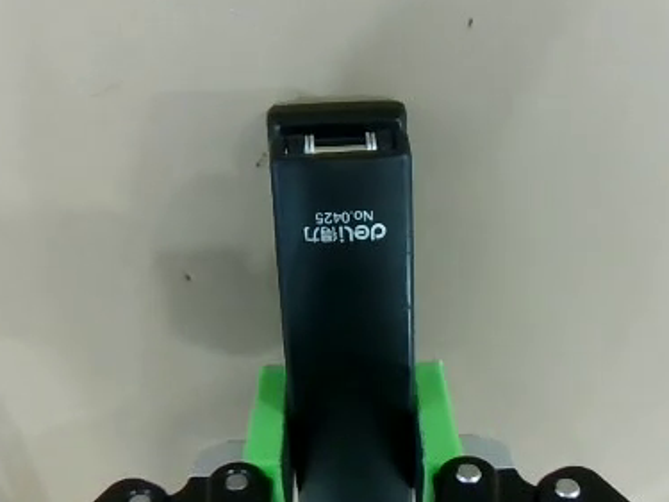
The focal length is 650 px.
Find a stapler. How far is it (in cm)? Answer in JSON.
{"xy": [339, 315], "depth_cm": 12.0}
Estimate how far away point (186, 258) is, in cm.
16.8
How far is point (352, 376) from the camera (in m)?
0.123
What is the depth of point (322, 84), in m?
0.149
